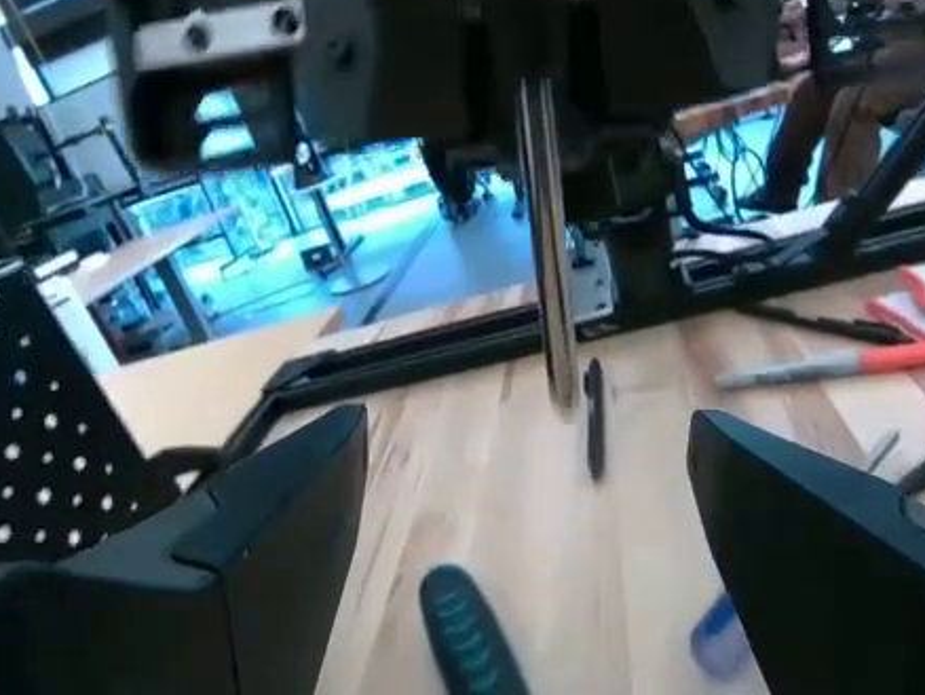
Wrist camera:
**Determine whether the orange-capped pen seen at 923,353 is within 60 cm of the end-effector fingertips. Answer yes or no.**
yes

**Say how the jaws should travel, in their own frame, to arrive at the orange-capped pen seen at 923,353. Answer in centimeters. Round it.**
26 cm right, then 10 cm down, then 28 cm forward

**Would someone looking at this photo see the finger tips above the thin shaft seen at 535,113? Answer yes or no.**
no

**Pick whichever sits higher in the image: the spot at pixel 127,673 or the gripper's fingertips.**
the gripper's fingertips

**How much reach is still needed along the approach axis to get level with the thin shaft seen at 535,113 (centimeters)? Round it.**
4 cm

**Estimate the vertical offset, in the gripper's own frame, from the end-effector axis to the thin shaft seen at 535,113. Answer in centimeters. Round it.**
5 cm up

